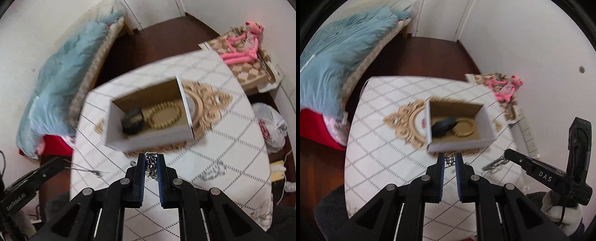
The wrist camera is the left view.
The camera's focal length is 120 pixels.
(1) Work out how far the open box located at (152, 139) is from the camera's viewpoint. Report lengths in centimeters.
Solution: Close to 22.7 centimeters.
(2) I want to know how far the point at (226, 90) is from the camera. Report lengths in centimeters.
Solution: The depth is 25.9 centimeters.
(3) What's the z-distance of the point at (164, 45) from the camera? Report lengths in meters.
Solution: That's 1.293 meters.
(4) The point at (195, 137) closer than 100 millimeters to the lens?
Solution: no
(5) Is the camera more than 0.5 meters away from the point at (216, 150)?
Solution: no
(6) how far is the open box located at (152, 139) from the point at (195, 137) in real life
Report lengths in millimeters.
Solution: Looks like 96 millimeters.
